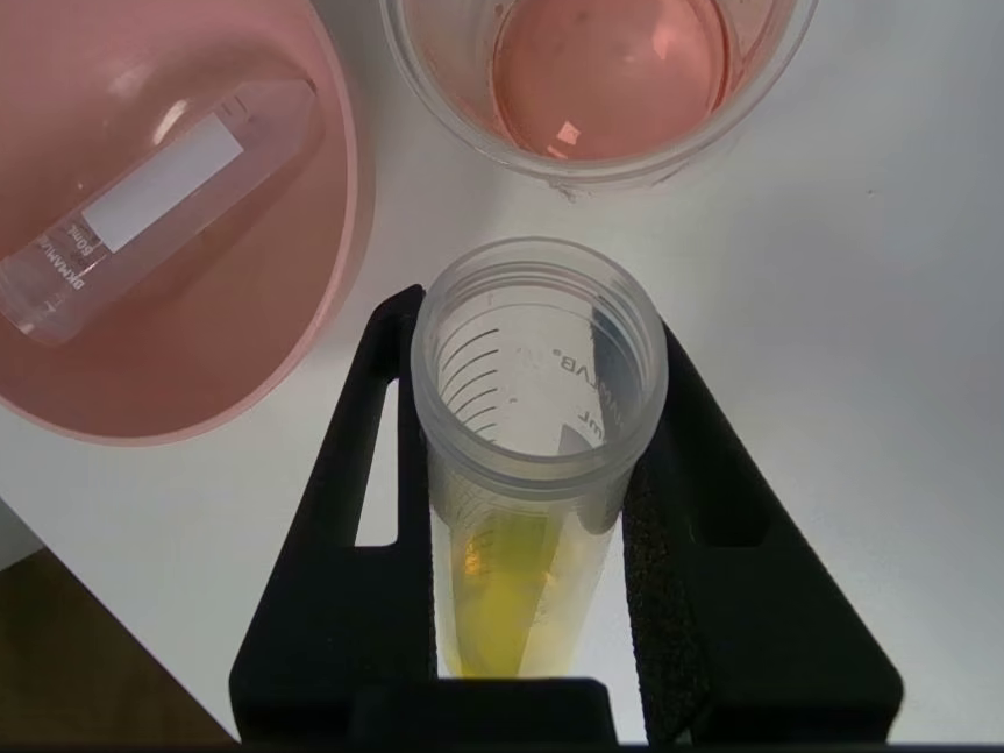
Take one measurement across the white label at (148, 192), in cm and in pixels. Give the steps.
Real size ≈ 5.0 cm
Edges: (95, 233), (229, 130)
Size in pixels = sqrt((229 - 95)^2 + (233 - 130)^2) = 169 px
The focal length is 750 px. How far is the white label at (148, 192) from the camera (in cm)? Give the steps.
Depth = focal length * real size / size in pixels = 750 * 5.0 / 169 = 22.2 cm
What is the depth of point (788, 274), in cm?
23.7
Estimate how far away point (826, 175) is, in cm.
23.0
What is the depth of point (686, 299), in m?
0.246
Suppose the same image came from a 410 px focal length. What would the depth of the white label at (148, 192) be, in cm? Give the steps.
Depth = focal length * real size / size in pixels = 410 * 5.0 / 169 = 12.1 cm
